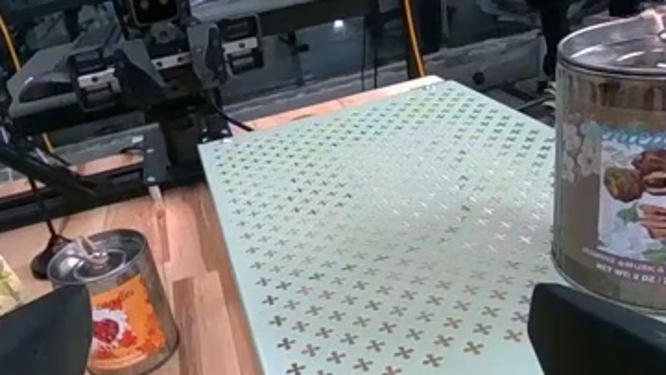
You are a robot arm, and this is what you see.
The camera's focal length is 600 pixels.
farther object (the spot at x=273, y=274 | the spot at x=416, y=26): the spot at x=416, y=26
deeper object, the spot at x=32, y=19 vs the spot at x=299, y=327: the spot at x=32, y=19
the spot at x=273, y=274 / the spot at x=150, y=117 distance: 0.495m
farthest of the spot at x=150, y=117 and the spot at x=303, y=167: the spot at x=150, y=117
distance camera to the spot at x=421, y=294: 0.256m
